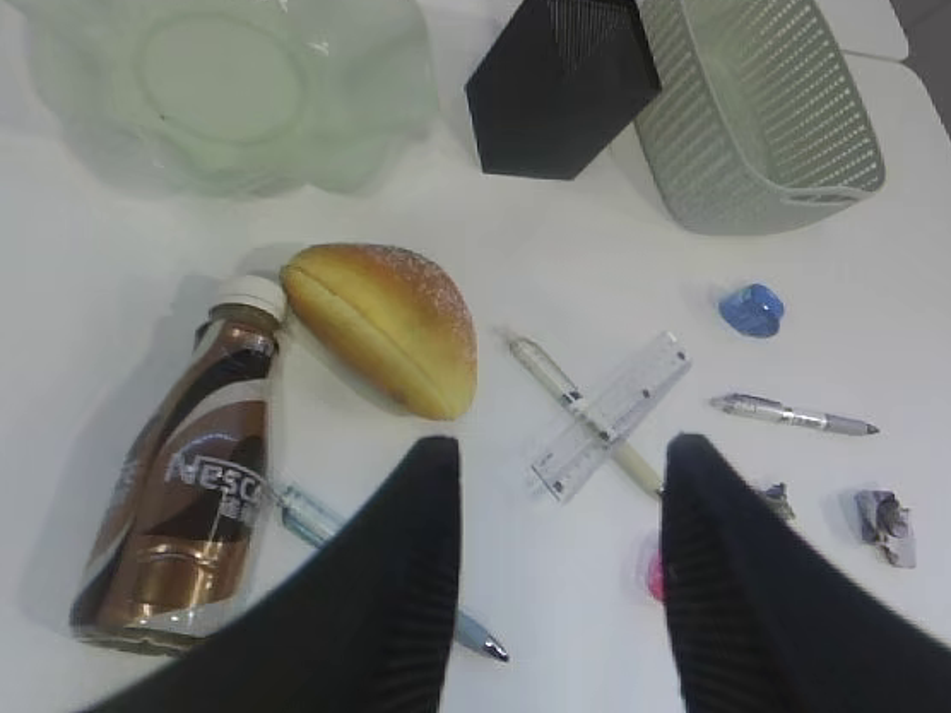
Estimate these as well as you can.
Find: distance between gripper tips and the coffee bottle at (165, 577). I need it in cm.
25.7
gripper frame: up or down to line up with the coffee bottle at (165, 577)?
down
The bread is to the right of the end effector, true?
No
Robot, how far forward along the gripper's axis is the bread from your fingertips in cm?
27.3
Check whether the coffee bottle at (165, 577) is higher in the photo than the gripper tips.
No
